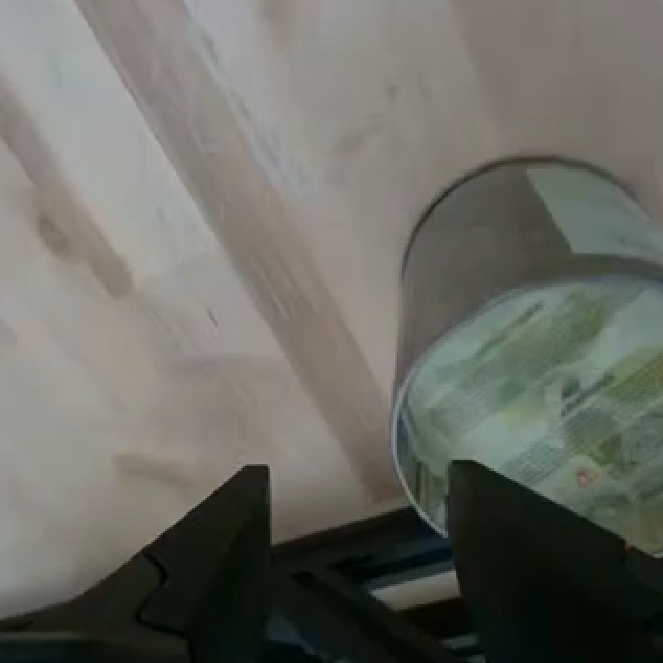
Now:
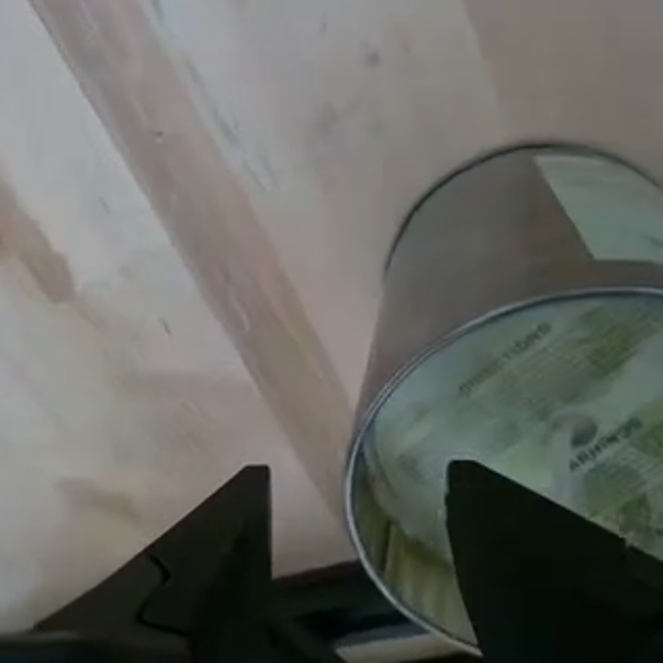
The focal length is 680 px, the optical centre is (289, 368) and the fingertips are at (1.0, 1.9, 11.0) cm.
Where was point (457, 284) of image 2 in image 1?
[474, 272]
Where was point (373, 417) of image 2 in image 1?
[410, 382]
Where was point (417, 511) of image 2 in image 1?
[439, 455]
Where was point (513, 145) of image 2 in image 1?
[509, 158]
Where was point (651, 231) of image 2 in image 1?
[617, 229]
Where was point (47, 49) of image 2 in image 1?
[115, 85]
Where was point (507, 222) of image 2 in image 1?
[506, 224]
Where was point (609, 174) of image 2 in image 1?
[586, 183]
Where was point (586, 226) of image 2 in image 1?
[567, 227]
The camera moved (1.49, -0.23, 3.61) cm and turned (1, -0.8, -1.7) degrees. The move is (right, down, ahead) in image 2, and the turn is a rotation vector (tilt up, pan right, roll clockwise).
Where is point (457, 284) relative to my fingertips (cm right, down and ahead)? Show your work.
In image 1: (474, 272)
Lens distortion: small
Corrected for the turn = (474, 272) rotated by (-1, 0.8, 1.7) degrees = (486, 289)
Disparity in x = 486 - 457 = 29 px
Pixels from centre = 486 - 289 = 197 px
Depth = (focal length × move right - pixels from centre × move ahead) / disparity = (680 × 1.49 - 197 × 3.61) / 29 = (1013.2 - 711.17) / 29 = 302.03 / 29 = 10.4 cm
Right of the camera = (x - centre x) × depth / focal length = (457 - 289) × 10.4 / 680 = 2.6 cm
Down from the camera = (y - centre y) × depth / focal length = (284 - 368) × 10.4 / 680 = -1.3 cm
From the fingertips = (right, down, depth) - fingertips = (2.6, -1.3, 10.4) - (1.0, 1.9, 11.0) = (1.6, -3.2, -0.6) cm
Is that point where the fingertips would close? no
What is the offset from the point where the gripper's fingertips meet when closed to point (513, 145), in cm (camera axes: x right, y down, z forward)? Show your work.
In image 1: (509, 158)
Lens distortion: small
Corrected for the turn = (509, 158) rotated by (-1, 0.8, 1.7) degrees = (524, 177)
Disparity in y = 177 - 145 = 32 px
Pixels from centre = 177 - 368 = -191 px
Depth = (focal length × move down - pixels from centre × move ahead) / disparity = (680 × (-0.23) - (-191) × 3.61) / 32 = (-156.4 - (-689.51)) / 32 = 533.11 / 32 = 16.7 cm
Right of the camera = (x - centre x) × depth / focal length = (513 - 289) × 16.7 / 680 = 5.5 cm
Down from the camera = (y - centre y) × depth / focal length = (145 - 368) × 16.7 / 680 = -5.5 cm
From the fingertips = (right, down, depth) - fingertips = (5.5, -5.5, 16.7) - (1.0, 1.9, 11.0) = (4.5, -7.4, 5.7) cm
Is that point where the fingertips would close? no
